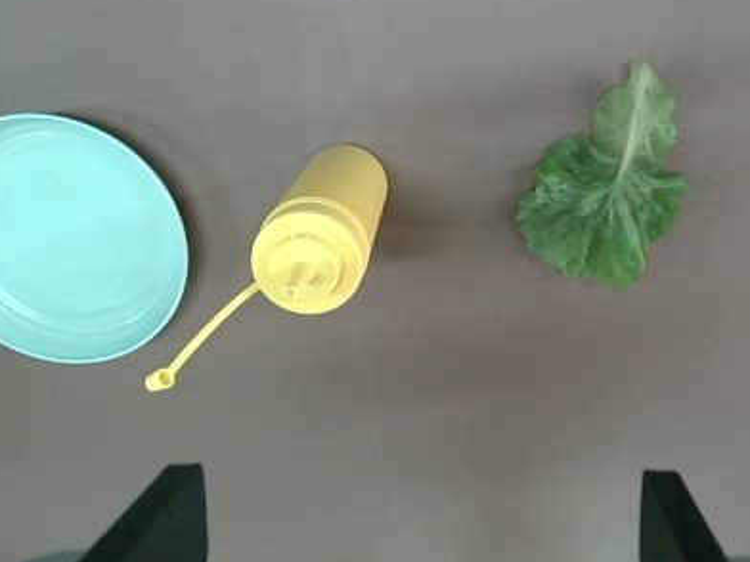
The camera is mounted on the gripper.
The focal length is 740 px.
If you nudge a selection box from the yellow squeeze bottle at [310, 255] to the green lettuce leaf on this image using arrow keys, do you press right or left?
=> right
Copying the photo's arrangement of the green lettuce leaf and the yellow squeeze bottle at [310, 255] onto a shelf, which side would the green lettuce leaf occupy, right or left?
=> right
